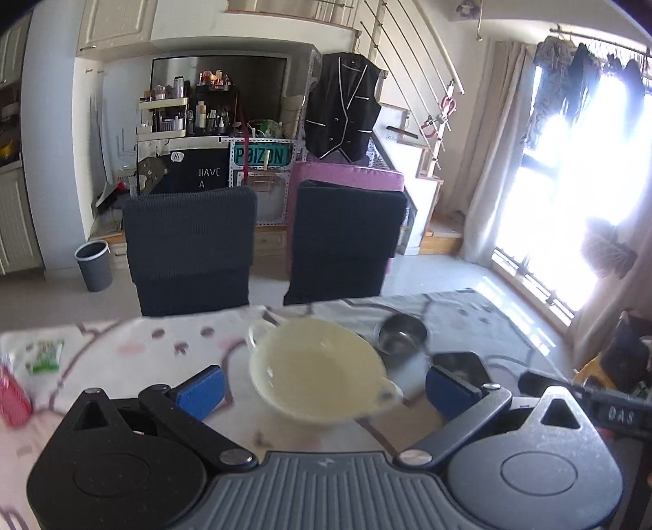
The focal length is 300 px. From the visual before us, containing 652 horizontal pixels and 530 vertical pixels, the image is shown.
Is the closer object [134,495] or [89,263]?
[134,495]

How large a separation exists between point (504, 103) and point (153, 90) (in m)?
2.809

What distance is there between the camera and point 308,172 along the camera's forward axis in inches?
64.86

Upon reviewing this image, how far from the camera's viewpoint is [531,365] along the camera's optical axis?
0.521 meters

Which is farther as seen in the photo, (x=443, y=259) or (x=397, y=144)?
(x=443, y=259)

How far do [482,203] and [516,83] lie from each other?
1.249 meters

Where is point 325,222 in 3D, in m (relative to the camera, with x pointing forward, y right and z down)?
(0.975, 0.004, -0.245)

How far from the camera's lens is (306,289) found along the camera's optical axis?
3.716 feet

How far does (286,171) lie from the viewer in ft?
5.934

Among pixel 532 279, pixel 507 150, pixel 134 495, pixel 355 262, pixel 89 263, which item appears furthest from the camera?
pixel 532 279

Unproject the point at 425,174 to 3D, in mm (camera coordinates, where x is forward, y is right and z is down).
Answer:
(2145, 788, -959)

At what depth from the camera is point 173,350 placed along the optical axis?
44.0cm

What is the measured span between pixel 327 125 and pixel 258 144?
0.431 metres

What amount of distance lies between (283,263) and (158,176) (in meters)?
1.043

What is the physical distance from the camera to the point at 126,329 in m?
0.449

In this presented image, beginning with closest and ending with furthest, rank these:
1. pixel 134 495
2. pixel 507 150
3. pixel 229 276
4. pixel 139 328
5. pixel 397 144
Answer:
1. pixel 134 495
2. pixel 139 328
3. pixel 229 276
4. pixel 397 144
5. pixel 507 150

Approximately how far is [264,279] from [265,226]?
0.371 m

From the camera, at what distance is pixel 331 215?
963 mm

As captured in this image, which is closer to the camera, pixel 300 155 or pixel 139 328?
pixel 139 328

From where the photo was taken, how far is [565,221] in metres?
1.949

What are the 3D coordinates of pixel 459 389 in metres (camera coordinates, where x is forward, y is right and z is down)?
(0.105, 0.052, 0.035)

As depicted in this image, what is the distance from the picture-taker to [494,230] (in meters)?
2.522

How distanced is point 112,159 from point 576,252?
3751 mm
